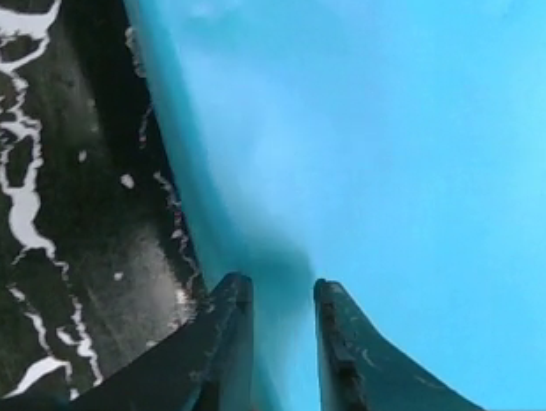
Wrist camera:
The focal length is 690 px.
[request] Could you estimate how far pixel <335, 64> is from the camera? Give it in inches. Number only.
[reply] 5.7
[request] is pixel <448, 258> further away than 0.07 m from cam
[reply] yes
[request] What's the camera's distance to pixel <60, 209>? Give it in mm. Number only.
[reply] 206
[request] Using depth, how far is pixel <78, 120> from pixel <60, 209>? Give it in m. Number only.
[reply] 0.027
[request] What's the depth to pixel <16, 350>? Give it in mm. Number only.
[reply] 210
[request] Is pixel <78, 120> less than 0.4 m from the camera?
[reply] yes
